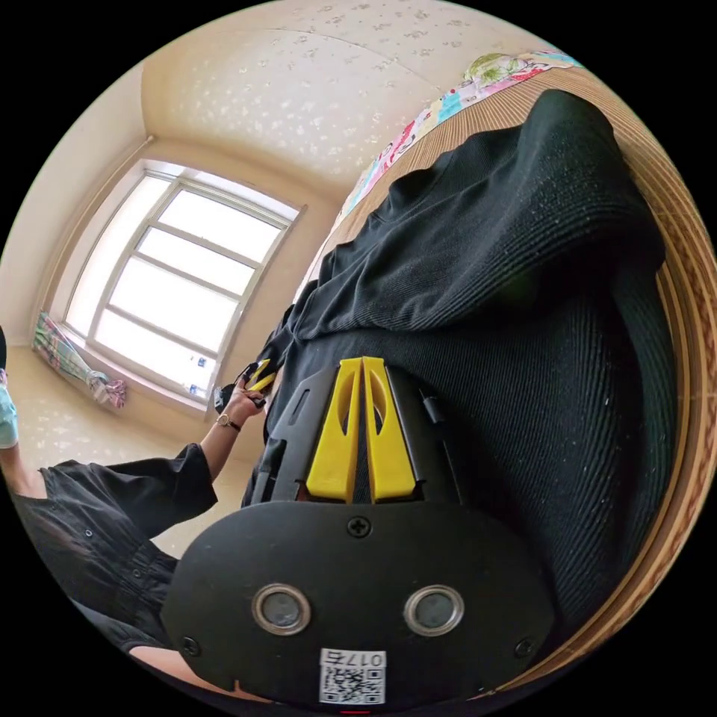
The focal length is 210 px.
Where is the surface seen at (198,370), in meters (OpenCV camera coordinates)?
(-1.238, 0.030, 1.317)

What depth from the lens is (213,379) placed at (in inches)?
51.72

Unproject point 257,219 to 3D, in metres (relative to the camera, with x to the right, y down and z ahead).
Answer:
(-0.908, -1.290, 1.443)

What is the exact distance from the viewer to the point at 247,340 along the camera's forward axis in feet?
4.60

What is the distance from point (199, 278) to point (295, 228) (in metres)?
0.88

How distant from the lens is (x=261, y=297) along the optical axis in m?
1.41

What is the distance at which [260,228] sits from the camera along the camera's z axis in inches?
58.05

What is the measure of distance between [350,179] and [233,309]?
1.38m

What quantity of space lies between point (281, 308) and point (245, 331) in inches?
12.77

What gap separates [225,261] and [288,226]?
0.59 m

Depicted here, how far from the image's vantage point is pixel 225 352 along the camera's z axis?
133.7cm

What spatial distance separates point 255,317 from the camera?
1.41 meters

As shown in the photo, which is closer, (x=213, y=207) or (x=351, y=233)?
(x=351, y=233)

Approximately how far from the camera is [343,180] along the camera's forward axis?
4.187 feet

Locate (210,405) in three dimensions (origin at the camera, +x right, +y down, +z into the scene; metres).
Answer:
(-1.112, 0.294, 1.300)

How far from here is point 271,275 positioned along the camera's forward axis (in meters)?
1.43

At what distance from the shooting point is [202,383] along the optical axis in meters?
1.33

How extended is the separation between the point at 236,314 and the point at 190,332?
40.3 cm

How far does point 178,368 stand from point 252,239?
3.985ft
